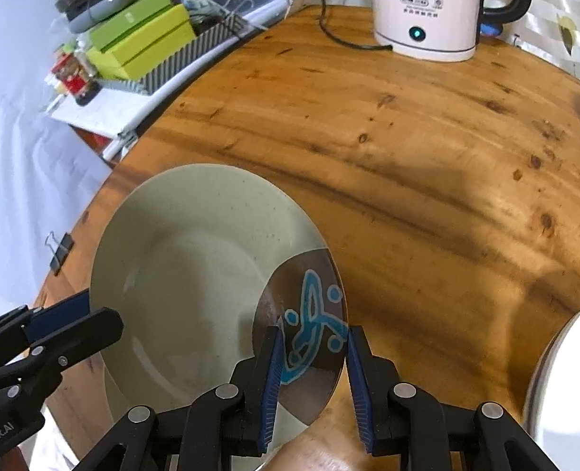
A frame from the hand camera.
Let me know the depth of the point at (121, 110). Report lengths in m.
It's roughly 0.413 meters from the lens.
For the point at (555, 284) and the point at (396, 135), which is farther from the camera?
The point at (396, 135) is deeper.
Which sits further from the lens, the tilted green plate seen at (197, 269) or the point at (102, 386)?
The point at (102, 386) is farther.
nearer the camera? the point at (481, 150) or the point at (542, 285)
The point at (542, 285) is closer.
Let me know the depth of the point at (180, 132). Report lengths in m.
Looks like 0.316 meters.
